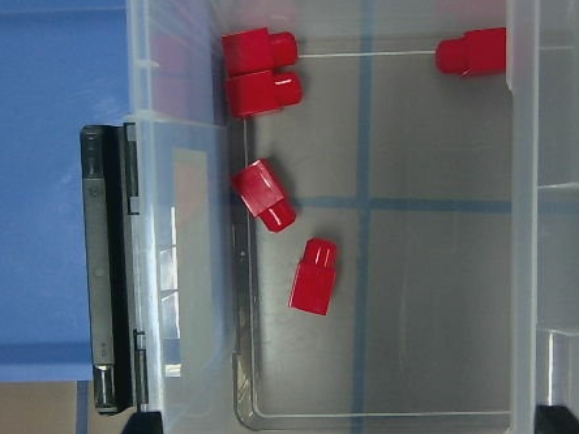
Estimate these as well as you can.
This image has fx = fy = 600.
**Question:** Camera distance of the blocks at (314, 275)? No need to be exact. Say it as you would aloud.
**Answer:** forty-seven centimetres

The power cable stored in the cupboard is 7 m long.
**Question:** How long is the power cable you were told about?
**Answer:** The power cable stored in the cupboard is 7 m long.

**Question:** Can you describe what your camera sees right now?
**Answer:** I'm looking down into a clear plastic container with several small red pieces scattered inside it. Blue lines cross beneath its floor, and there is a bright blue surface on the left. A dark, narrow device lies next to the container on that side.

**Question:** How far off is pixel (341, 150) from pixel (281, 283)? No need to be exact. Say it as you would aloud.
**Answer:** twelve centimetres

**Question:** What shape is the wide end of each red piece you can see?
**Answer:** Roughly square or boxy.

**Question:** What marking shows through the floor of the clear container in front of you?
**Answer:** Crossing blue lines.

